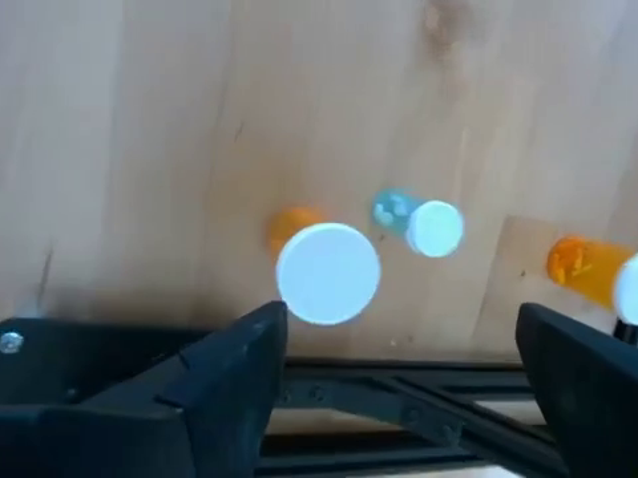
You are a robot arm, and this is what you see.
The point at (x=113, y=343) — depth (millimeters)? 203 mm
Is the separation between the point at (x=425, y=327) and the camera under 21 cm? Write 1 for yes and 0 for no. 0
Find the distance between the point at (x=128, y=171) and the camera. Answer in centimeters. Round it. 21 cm
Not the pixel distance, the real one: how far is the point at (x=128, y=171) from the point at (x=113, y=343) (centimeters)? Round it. 8 cm
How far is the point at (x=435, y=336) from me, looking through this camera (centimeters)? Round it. 28 cm
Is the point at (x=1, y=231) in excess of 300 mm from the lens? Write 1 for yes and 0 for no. 0
